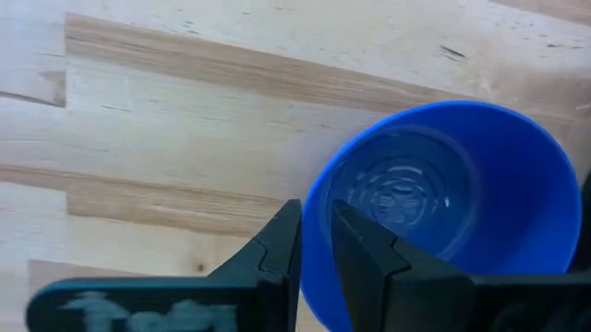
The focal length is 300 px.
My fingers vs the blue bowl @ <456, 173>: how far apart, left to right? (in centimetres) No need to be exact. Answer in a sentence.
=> Centering the tool tip on the blue bowl @ <456, 173> calls for a sideways translation of 7 centimetres right.
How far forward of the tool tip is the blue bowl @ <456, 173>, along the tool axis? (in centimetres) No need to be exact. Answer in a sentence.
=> Ignoring sideways offset, the blue bowl @ <456, 173> is ahead of the fingertips along the tool axis by 5 centimetres.
